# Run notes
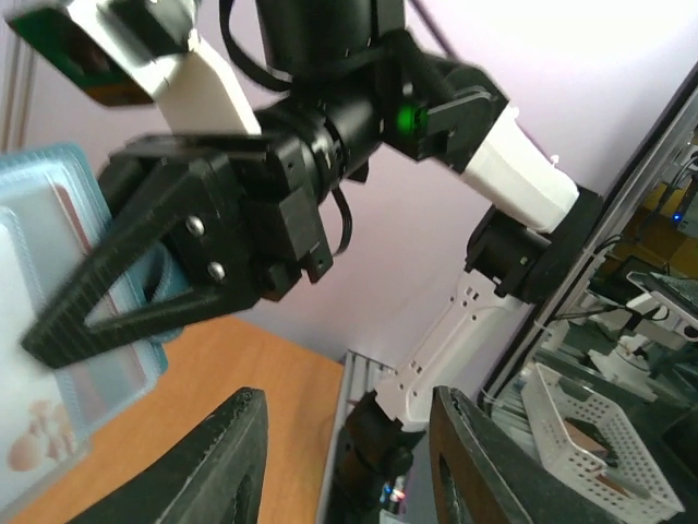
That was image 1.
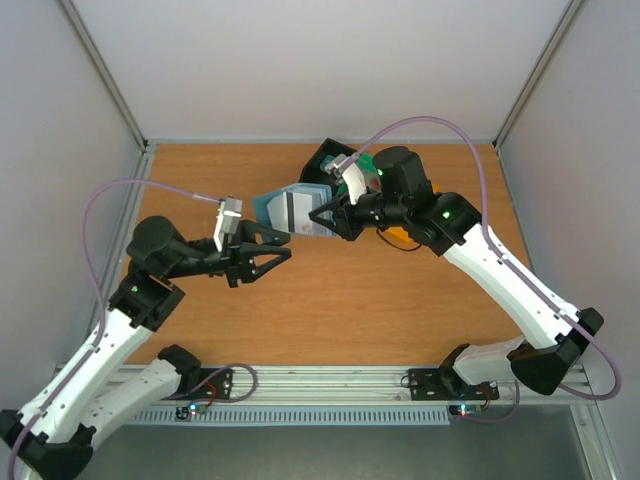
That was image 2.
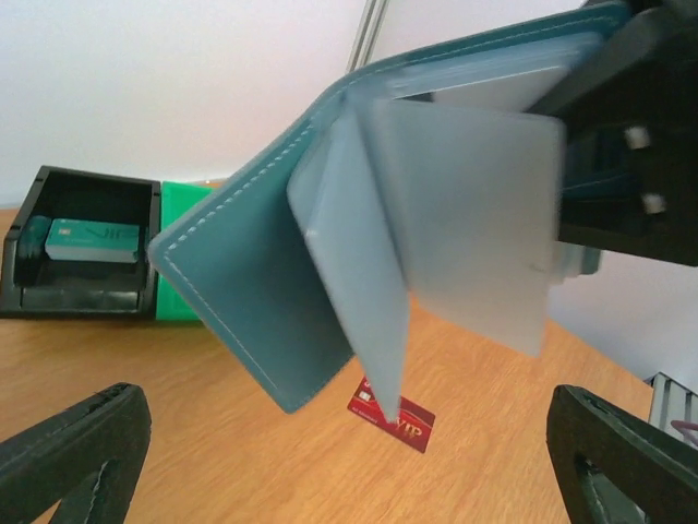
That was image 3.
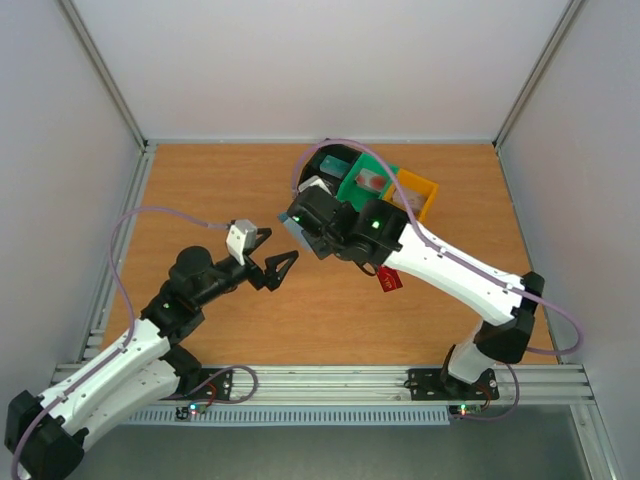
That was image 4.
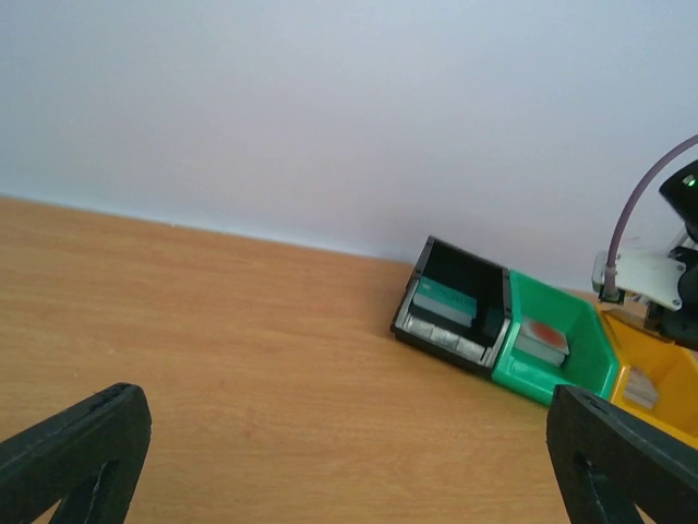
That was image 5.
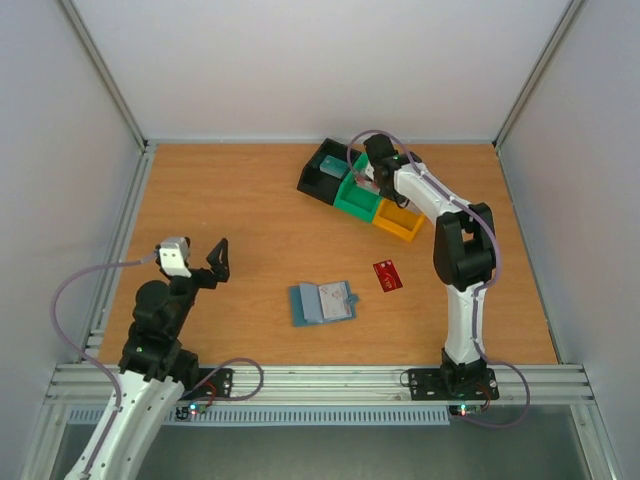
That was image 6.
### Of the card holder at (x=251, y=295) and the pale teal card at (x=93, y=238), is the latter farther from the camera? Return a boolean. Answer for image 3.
True

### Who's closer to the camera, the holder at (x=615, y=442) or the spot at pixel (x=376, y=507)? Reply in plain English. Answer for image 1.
The spot at pixel (x=376, y=507) is nearer the lens.

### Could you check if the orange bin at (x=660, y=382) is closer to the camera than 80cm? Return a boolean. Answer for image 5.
True

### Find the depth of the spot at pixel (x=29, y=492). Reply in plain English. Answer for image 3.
Around 6.1cm.

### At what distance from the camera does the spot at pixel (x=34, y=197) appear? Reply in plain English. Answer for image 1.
Depth: 13.0cm.

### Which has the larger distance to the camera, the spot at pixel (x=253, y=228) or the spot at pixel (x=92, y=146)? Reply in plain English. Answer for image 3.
I'd go with the spot at pixel (x=92, y=146).

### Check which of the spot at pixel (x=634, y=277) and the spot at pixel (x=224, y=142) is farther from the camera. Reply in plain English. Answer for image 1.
The spot at pixel (x=634, y=277), by depth.

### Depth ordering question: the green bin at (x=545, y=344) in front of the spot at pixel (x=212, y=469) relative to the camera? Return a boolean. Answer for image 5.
False

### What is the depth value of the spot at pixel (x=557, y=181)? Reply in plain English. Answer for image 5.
It's about 70.1cm away.

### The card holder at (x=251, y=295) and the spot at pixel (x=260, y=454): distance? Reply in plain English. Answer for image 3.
Roughly 27.7cm.

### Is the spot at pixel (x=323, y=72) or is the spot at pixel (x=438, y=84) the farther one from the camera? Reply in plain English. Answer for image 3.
The spot at pixel (x=323, y=72), by depth.

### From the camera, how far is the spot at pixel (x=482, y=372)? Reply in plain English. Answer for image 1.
It's roughly 83.4cm from the lens.

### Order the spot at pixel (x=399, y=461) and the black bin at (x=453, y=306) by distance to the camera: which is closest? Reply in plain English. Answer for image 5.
The spot at pixel (x=399, y=461) is closer.

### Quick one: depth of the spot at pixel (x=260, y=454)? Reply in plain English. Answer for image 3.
About 35.4cm from the camera.

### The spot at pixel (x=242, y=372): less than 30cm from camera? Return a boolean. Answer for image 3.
False

